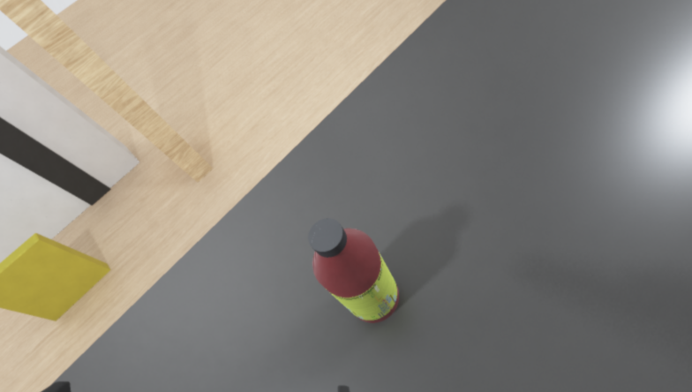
Q1. How far back from the lens is the bottle at (353, 270) (centimetres)? Just the number.
A1. 31.8

Q2. Find the distance between the surface at (523, 162) and the camera. Give it in centimetres. Just the number.
A2. 48.1

Q3. Which is closer to where the photo was taken from, the surface at (295, 9) or the surface at (492, 56)?
A3. surface at (492, 56)

